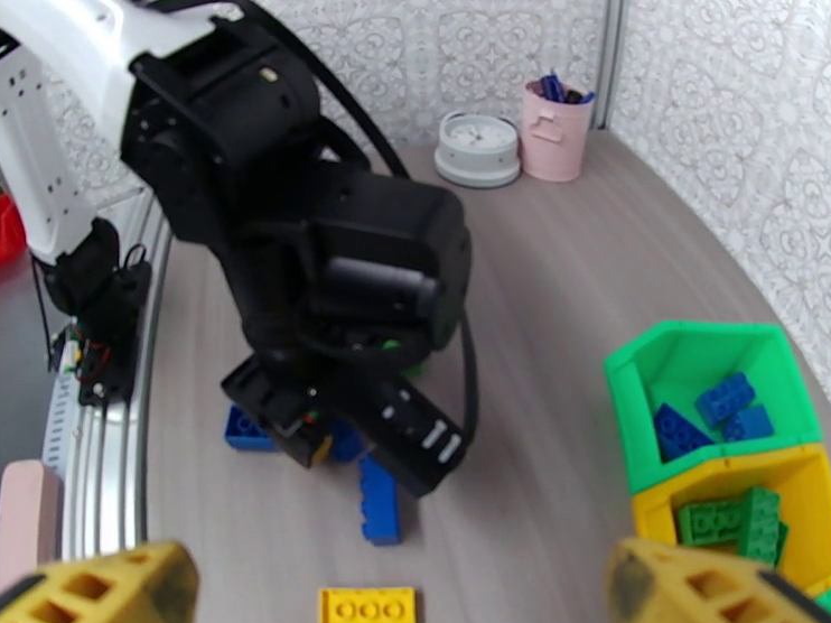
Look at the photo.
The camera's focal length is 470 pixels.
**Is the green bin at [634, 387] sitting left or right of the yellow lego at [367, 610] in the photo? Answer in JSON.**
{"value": "right"}

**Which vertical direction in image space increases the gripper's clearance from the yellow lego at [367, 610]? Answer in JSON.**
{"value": "up"}

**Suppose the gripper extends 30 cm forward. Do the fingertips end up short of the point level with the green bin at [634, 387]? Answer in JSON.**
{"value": false}

